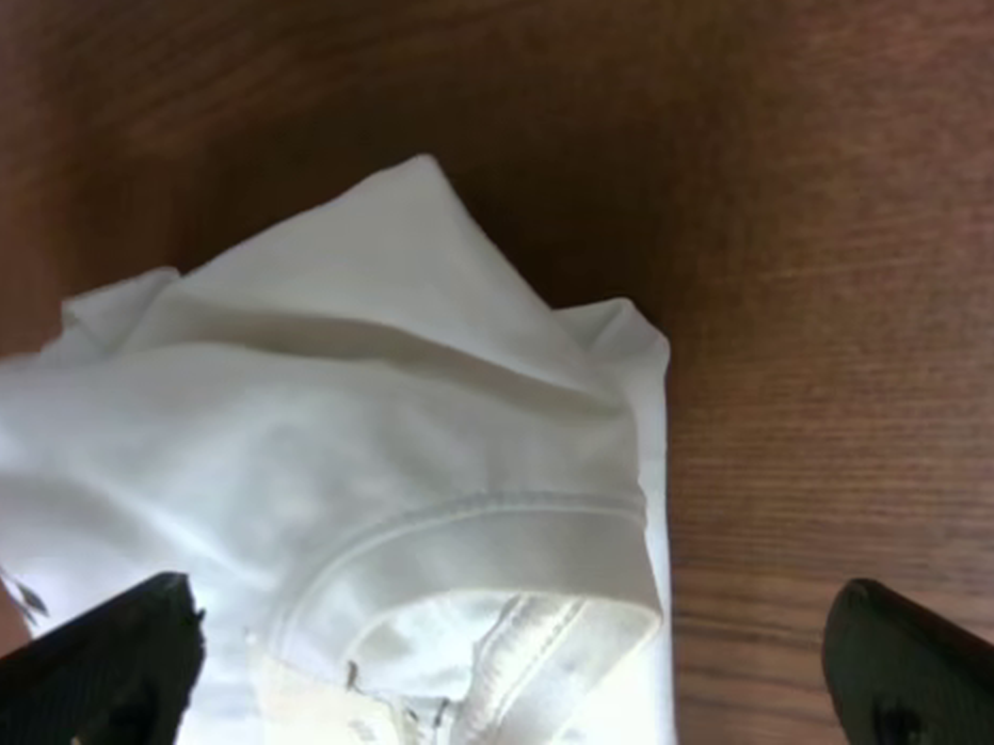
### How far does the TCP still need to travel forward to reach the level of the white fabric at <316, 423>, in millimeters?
47mm along the approach axis.

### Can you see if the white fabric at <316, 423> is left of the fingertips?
Yes

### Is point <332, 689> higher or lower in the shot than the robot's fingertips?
Point <332, 689> is lower in the shot.

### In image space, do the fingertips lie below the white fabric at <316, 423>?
Yes.

